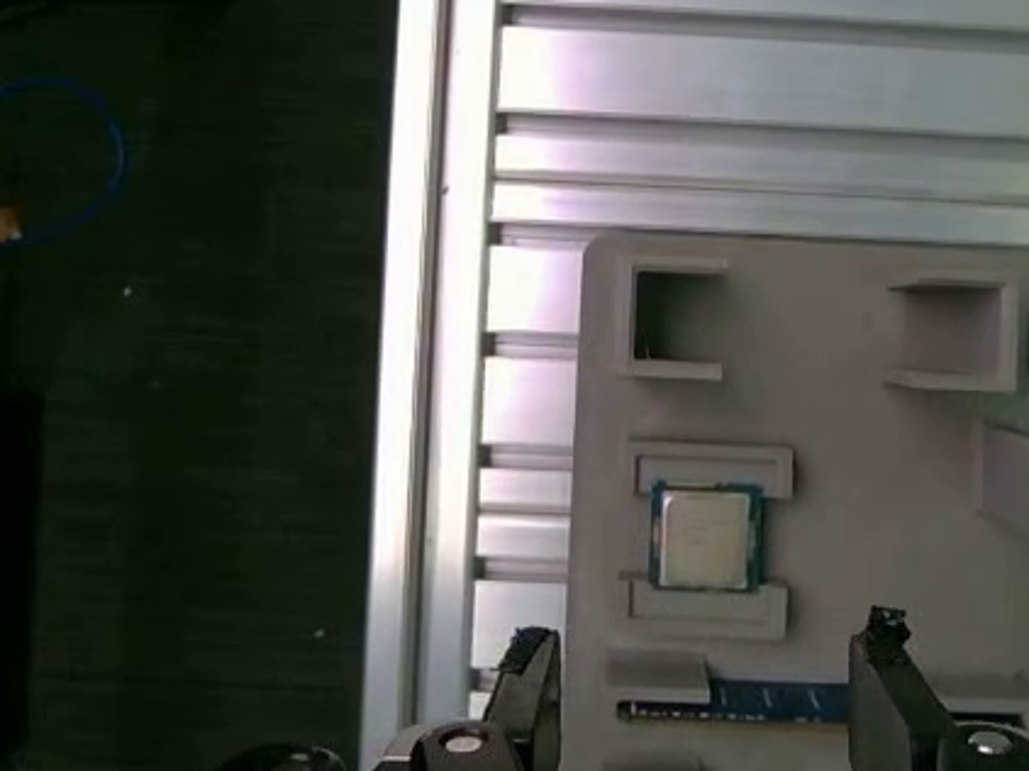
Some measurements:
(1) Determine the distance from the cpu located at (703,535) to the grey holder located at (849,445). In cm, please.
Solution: I'd say 6.2 cm.
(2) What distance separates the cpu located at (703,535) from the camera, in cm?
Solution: I'd say 32.7 cm.
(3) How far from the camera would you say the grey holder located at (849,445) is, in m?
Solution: About 0.343 m from the camera.
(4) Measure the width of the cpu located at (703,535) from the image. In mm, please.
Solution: Best guess: 37 mm.
